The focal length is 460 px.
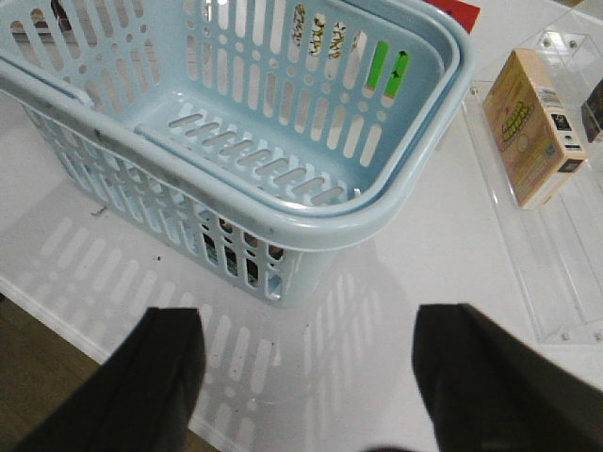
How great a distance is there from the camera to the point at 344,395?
365 mm

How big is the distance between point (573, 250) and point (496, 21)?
383 mm

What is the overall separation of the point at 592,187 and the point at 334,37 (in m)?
0.34

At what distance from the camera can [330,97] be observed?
42.2 cm

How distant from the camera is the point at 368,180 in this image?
0.46m

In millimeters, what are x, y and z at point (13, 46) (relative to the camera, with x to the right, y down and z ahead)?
(-195, -115, 320)

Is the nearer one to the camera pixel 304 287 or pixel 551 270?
pixel 304 287

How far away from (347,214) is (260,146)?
274 millimetres

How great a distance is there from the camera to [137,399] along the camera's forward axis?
80 millimetres

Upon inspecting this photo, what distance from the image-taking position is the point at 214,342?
0.38 metres

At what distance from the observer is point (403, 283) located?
0.42 meters

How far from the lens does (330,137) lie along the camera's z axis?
0.49 meters

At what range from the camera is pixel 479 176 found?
509 mm

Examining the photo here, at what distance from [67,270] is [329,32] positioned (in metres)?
0.30

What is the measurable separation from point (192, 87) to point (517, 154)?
13.87 inches

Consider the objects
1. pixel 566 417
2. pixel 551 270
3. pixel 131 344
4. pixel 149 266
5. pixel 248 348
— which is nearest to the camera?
pixel 566 417

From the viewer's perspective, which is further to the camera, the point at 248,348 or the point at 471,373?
the point at 248,348

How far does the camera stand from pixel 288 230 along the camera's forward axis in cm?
22.4

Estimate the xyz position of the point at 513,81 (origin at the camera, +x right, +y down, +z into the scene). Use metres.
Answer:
(0.228, -0.142, 0.498)

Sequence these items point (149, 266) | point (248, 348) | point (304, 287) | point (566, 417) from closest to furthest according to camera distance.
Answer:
point (566, 417), point (304, 287), point (248, 348), point (149, 266)

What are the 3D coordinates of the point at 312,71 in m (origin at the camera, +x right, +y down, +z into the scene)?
(0.012, -0.128, 0.414)

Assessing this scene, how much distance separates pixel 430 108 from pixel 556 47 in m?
0.32

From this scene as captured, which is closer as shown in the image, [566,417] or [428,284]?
[566,417]
